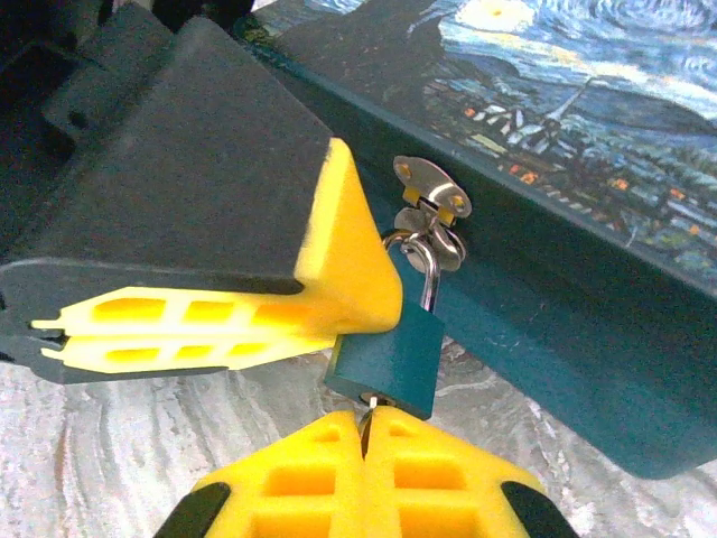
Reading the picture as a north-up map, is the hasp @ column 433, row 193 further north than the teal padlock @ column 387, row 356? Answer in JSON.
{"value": "yes"}

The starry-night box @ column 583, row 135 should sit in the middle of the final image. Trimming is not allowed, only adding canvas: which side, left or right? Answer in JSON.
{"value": "right"}

